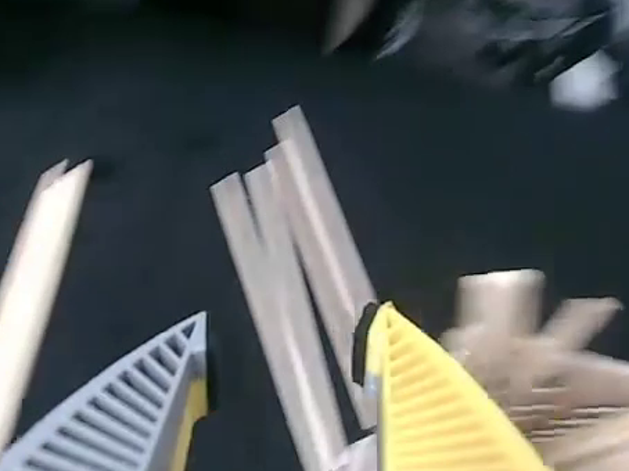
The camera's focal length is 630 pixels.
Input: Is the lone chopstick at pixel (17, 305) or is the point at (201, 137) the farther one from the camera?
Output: The point at (201, 137).
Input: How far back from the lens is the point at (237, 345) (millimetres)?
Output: About 353 mm.
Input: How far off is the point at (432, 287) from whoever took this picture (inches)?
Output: About 15.7 in.
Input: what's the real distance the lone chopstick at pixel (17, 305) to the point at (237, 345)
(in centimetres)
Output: About 12.5 cm.
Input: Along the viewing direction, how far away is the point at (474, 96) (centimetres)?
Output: About 48.5 cm.
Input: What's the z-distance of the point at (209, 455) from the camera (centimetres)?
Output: About 32.1 cm.
